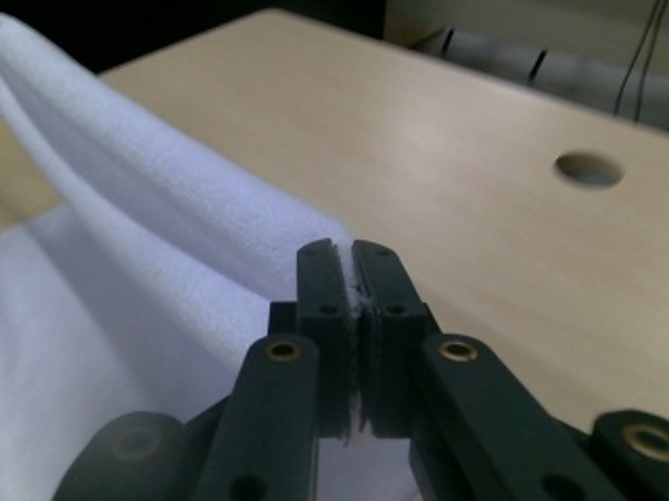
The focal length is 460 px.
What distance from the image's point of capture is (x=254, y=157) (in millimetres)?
430

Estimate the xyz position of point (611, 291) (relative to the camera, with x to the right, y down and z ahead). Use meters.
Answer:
(0.174, 0.026, 0.299)

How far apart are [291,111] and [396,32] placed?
1.66 m

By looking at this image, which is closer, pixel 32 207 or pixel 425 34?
pixel 32 207

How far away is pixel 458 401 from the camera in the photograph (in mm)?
59

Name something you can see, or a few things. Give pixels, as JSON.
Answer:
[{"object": "towel", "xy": [352, 274]}]

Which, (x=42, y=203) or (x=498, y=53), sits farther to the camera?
(x=498, y=53)

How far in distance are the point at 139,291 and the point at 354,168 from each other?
0.21 metres

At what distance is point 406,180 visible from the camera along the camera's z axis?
389 millimetres

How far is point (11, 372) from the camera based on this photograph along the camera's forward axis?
278 millimetres

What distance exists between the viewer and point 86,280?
0.33m

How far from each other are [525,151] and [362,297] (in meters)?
0.37

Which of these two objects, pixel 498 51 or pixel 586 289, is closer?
pixel 586 289

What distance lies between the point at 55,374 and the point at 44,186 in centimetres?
22.6

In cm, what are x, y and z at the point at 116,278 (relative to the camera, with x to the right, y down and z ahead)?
(-16.4, 2.1, 33.0)

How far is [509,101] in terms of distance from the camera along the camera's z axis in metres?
0.47

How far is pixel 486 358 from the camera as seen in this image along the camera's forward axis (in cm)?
6.9

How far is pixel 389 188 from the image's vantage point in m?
0.38
